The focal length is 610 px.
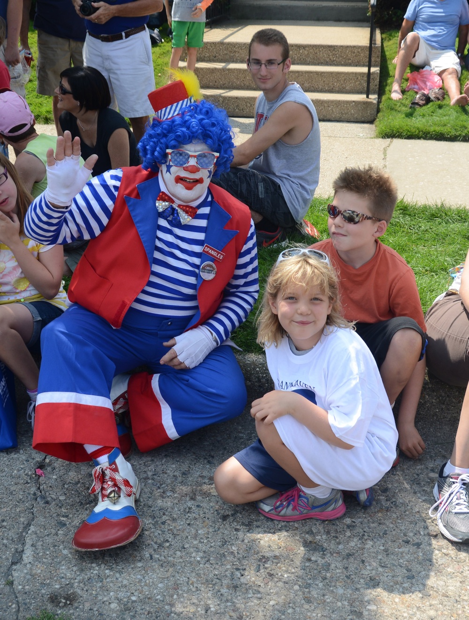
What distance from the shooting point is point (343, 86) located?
6926 mm

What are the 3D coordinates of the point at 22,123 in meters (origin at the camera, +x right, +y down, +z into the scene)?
(-1.29, -1.13, 3.70)

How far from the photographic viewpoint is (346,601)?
205cm

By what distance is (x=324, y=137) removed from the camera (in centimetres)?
617

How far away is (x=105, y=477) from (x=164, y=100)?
63.8 inches

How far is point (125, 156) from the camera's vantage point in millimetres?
4176

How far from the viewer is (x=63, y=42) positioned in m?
5.64

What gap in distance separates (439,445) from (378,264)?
897 millimetres

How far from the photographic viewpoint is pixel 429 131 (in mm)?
5828

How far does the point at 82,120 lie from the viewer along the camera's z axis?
13.8ft

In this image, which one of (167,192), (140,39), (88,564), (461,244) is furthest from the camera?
(140,39)

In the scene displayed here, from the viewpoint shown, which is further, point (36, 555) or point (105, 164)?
point (105, 164)

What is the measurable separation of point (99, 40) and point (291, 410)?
4077 millimetres

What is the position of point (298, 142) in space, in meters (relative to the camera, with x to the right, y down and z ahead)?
(0.42, -1.10, 3.99)

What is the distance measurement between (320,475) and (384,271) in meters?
0.95

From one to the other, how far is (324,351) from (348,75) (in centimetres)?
550

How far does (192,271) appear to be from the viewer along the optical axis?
271cm

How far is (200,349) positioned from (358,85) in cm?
522

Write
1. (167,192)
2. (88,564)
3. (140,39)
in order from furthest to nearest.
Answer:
(140,39) > (167,192) > (88,564)

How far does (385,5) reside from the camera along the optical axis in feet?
27.8

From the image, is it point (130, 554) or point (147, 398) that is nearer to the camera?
point (130, 554)

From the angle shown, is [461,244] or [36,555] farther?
[461,244]

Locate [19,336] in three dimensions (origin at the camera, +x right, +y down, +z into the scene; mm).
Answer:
(-988, 123, 2803)
